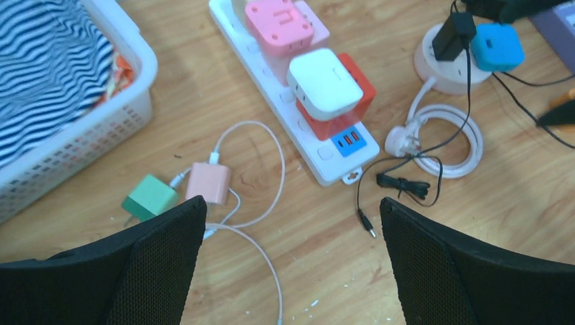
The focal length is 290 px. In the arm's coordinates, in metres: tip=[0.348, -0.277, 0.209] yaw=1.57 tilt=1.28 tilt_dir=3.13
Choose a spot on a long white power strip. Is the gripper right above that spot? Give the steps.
Long white power strip: at (334, 162)
Where the gripper would land: (286, 249)
Gap right in the picture: about 0.050 m
Gap up in the picture: about 0.092 m
Picture right, in the arm's axes = (cos(yaw), sin(yaw)) = (cos(1.57), sin(1.57)) = (0.001, 1.000)
Picture up, in the arm's axes = (-sin(yaw), cos(yaw)) = (-1.000, 0.001)
Move = gap right * picture right + gap up * picture up = 0.050 * (0.001, 1.000) + 0.092 * (-1.000, 0.001) = (-0.092, 0.050) m
Target = tip + move = (0.348, -0.277) + (-0.092, 0.050) = (0.256, -0.227) m
Distance to move = sqrt((-0.092)^2 + 0.050^2) = 0.105 m
Lined up (within 0.02 m)? 0.105 >= 0.02, so no
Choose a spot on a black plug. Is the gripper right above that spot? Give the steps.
Black plug: at (458, 30)
Where the gripper would land: (286, 249)
Gap right in the picture: about 0.192 m
Gap up in the picture: about 0.240 m
Picture right, in the arm's axes = (cos(yaw), sin(yaw)) = (cos(1.57), sin(1.57)) = (0.001, 1.000)
Picture up, in the arm's axes = (-sin(yaw), cos(yaw)) = (-1.000, 0.001)
Move = gap right * picture right + gap up * picture up = 0.192 * (0.001, 1.000) + 0.240 * (-1.000, 0.001) = (-0.240, 0.192) m
Target = tip + move = (0.348, -0.277) + (-0.240, 0.192) = (0.108, -0.085) m
Distance to move = sqrt((-0.240)^2 + 0.192^2) = 0.307 m
Lined up (within 0.02 m)? 0.307 >= 0.02, so no
